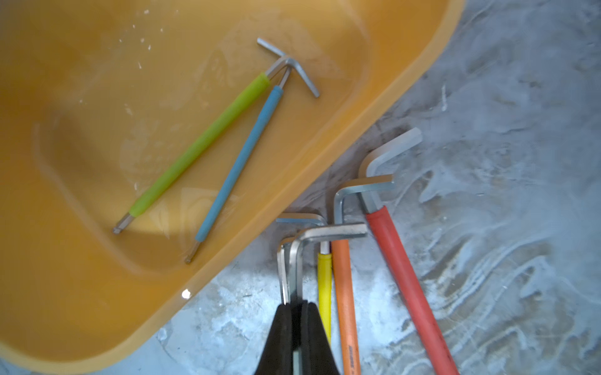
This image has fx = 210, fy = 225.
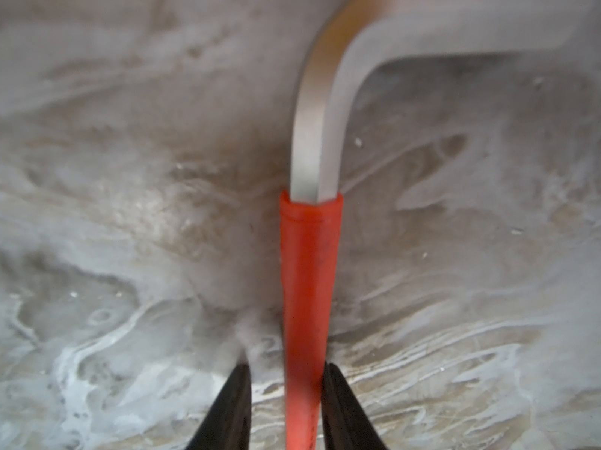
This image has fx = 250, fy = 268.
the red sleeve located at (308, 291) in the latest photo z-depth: 6.5 centimetres.
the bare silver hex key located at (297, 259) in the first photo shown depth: 9.3 centimetres.
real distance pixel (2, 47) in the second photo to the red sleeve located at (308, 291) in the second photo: 7.4 centimetres.
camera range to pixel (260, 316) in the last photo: 7.9 centimetres.
